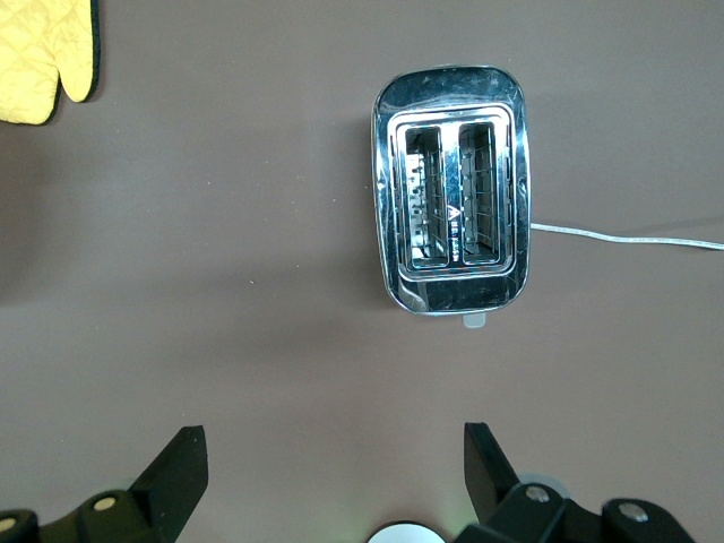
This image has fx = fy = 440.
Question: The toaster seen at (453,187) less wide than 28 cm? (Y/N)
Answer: Y

